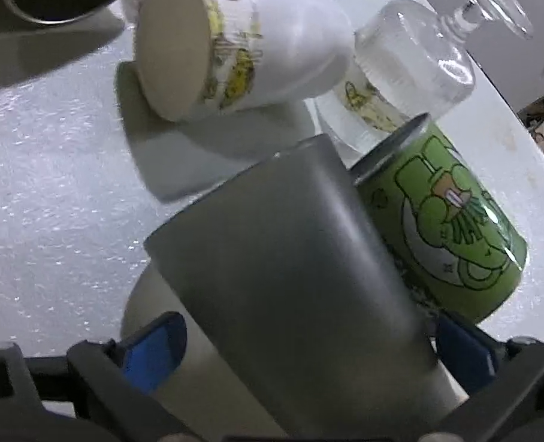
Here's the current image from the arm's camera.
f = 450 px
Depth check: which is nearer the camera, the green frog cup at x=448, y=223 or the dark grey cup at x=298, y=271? The dark grey cup.
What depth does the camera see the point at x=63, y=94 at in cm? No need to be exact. ~17 centimeters.
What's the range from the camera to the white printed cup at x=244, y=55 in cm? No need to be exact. ~16 centimeters.
